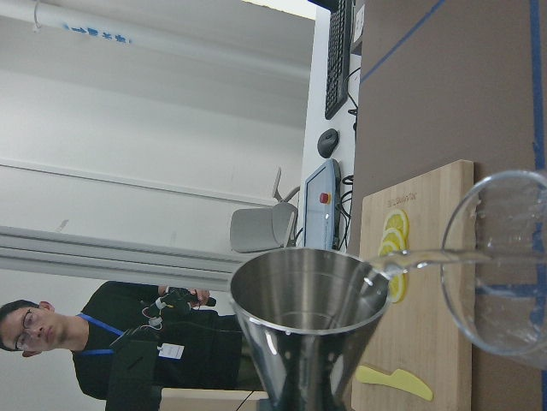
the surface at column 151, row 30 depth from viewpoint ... 231 centimetres
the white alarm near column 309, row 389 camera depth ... Not found
